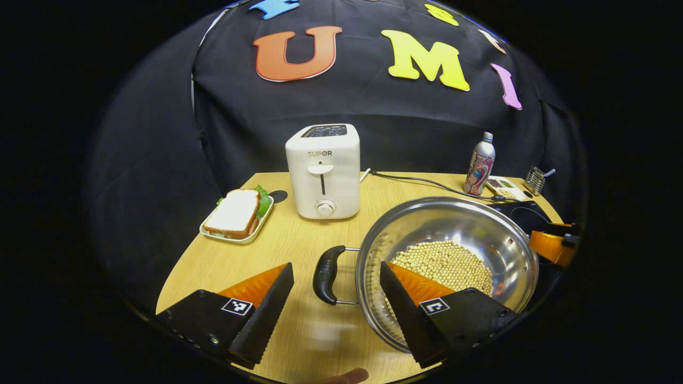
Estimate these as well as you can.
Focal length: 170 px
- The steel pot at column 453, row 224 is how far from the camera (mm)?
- 227 mm.
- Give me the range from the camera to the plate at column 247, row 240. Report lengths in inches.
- 9.4 in.
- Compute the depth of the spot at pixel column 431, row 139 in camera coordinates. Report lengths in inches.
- 20.3 in.
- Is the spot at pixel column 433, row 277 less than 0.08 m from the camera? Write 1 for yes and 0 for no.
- 0
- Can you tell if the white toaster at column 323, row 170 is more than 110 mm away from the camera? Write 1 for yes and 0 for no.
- 1
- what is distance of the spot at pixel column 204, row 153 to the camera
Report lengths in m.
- 0.446 m.
